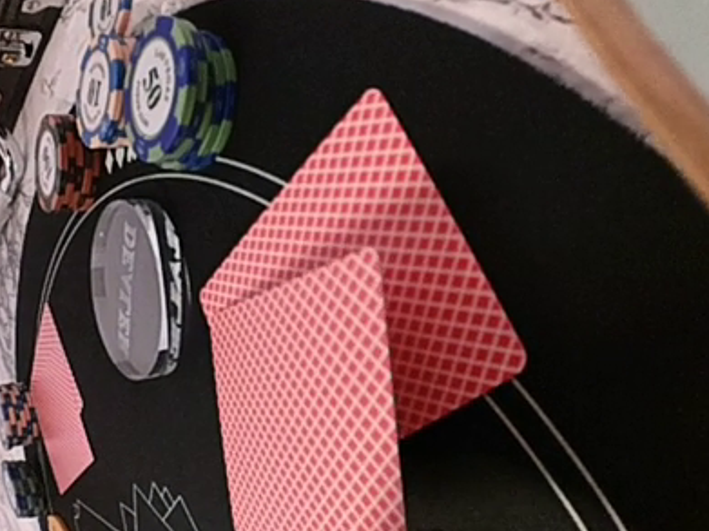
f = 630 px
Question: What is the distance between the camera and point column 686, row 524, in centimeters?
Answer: Roughly 8.4 cm

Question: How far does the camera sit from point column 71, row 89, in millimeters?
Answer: Roughly 260 mm

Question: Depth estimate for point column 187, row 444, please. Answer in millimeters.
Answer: Roughly 196 mm

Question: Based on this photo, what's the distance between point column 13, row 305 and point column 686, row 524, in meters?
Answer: Roughly 0.399 m

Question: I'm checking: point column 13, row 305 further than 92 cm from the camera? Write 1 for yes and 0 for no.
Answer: 0

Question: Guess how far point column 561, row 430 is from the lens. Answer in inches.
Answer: Roughly 3.9 in

